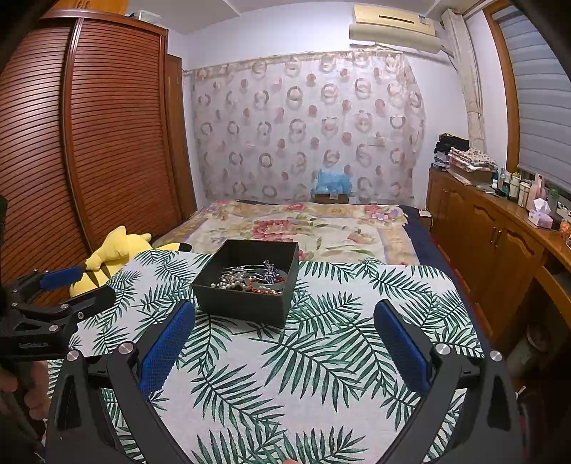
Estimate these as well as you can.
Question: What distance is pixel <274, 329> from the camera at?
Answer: 273 millimetres

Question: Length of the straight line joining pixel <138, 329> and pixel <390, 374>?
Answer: 354 millimetres

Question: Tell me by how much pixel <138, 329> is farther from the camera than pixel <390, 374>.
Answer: 74 millimetres

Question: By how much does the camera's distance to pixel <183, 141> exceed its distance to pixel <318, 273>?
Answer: 1610 millimetres

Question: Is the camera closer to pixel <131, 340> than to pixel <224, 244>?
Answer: Yes

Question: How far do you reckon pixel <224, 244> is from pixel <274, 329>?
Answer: 172 millimetres

